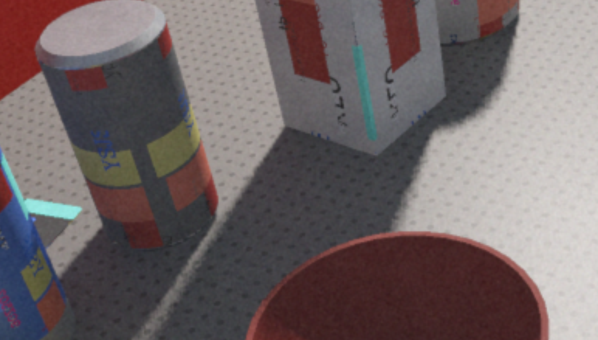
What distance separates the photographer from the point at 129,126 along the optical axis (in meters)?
0.514

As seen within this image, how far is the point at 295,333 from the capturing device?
1.504 feet

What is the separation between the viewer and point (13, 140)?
0.690m

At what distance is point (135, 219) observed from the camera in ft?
1.795

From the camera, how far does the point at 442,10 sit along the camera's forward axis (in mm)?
663

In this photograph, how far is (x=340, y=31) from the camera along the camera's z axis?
558mm

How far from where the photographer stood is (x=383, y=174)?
1.907ft

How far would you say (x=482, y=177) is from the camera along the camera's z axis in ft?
1.842

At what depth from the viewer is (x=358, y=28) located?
1.809 feet
